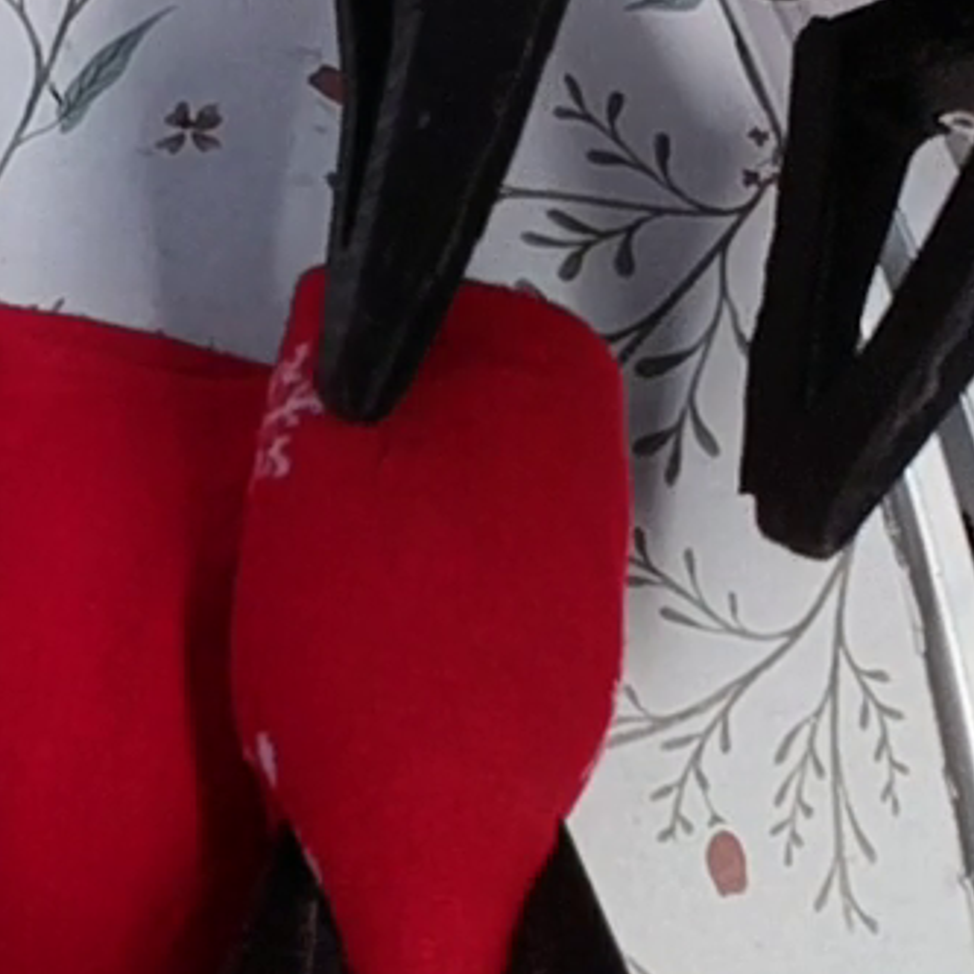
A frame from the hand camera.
In its own camera frame, must the tool tip rise or drop to point straight at the red sock at pixel (434, 554)? up
